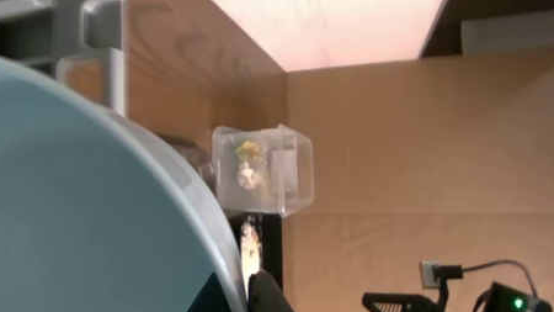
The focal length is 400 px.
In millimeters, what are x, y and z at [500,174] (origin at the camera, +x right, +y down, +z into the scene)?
(563, 47, 1077)

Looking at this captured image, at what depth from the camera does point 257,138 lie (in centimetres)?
60.3

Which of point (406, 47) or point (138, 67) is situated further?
point (406, 47)

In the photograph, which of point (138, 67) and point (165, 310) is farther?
point (138, 67)

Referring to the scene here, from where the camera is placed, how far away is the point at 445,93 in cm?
110.7

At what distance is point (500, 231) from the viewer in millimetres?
1073

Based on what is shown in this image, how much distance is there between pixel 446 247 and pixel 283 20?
737mm

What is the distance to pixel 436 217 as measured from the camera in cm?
110.2

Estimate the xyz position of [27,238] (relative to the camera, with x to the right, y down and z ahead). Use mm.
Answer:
(-83, 27, 124)

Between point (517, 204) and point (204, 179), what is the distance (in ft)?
2.877

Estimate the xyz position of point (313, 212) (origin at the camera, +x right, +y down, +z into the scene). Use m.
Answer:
(0.099, 0.161, 1.162)

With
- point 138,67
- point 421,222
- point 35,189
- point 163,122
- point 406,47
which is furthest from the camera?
point 421,222

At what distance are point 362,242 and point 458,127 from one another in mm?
394

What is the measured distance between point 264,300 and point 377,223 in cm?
109.7

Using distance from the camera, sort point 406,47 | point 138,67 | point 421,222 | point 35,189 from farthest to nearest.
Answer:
1. point 421,222
2. point 406,47
3. point 138,67
4. point 35,189

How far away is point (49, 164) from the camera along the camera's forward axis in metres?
0.117

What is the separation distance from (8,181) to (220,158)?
0.489 metres

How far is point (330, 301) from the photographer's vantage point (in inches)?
45.10

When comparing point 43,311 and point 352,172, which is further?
point 352,172

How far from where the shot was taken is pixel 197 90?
550 mm

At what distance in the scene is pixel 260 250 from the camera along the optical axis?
796mm

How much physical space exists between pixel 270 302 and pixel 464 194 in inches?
44.31

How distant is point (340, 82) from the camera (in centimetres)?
115.7
